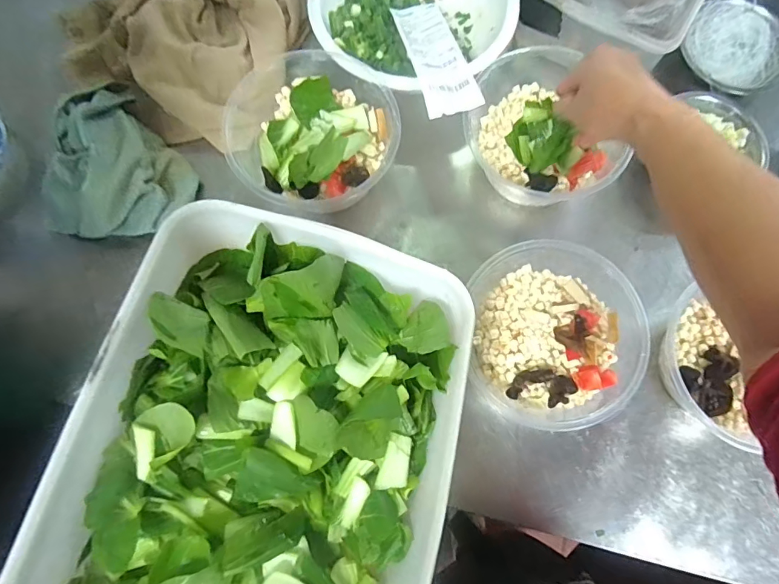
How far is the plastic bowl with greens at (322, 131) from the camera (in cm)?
47.8
